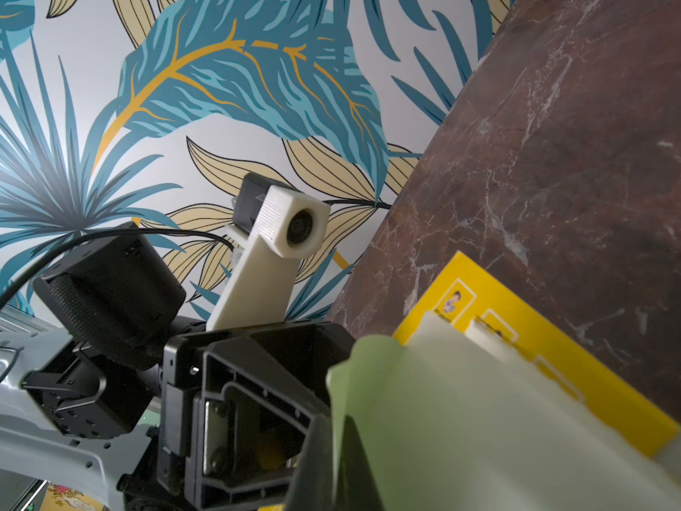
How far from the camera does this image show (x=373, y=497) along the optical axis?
0.07 metres

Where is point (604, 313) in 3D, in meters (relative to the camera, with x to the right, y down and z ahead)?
(0.112, 0.023, 0.140)

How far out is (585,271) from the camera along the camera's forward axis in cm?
15.6

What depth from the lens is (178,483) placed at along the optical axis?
0.14 meters

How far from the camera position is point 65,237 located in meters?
0.57

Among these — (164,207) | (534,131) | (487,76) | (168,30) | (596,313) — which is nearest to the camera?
(596,313)

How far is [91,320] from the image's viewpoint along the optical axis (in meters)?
0.17

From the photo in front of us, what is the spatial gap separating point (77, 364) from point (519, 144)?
0.36 metres

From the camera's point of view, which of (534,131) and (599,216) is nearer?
(599,216)

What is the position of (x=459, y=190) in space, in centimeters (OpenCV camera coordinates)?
(11.4, -5.9, 31.2)

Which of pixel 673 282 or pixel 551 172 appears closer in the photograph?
pixel 673 282

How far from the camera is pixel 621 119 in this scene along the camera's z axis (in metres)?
0.18

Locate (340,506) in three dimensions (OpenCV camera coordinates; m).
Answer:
(0.000, 0.048, 0.067)

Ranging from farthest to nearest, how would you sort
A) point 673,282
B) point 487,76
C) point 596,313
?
point 487,76 → point 596,313 → point 673,282

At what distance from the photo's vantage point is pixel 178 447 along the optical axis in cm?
14.1

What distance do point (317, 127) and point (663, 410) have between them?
491 millimetres

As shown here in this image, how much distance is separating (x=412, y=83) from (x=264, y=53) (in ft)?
0.75

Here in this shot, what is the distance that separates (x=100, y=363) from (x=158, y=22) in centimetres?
46.8

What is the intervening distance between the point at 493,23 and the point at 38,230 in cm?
83.2

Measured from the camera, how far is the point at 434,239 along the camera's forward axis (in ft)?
1.04

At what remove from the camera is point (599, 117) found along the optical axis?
0.625ft

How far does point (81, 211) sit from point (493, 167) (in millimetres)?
655

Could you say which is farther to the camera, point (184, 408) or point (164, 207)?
point (164, 207)
